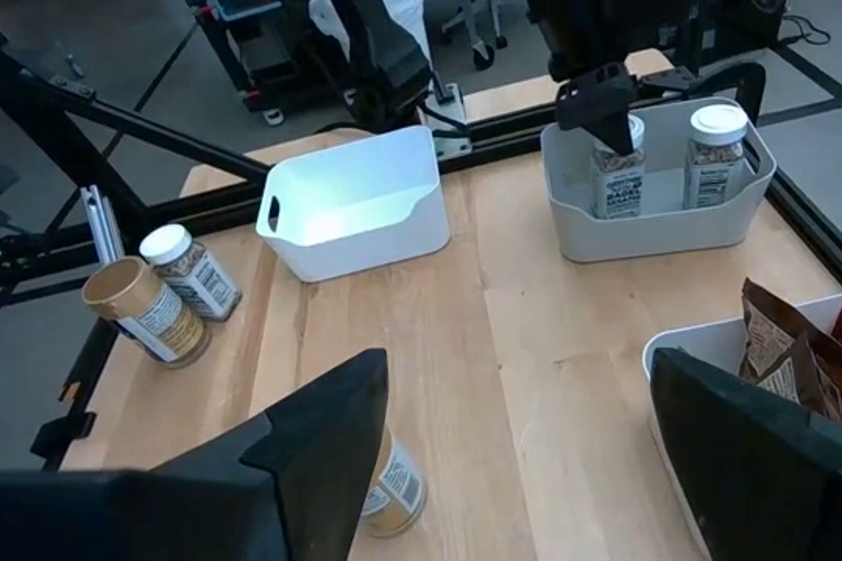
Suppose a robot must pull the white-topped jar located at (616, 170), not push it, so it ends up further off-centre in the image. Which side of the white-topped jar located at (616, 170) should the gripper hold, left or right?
right
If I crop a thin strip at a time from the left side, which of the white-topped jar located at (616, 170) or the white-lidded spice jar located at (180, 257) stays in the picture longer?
the white-topped jar
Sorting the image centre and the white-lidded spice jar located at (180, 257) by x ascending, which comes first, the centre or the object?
the object
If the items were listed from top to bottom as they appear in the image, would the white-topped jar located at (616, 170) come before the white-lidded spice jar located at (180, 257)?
yes
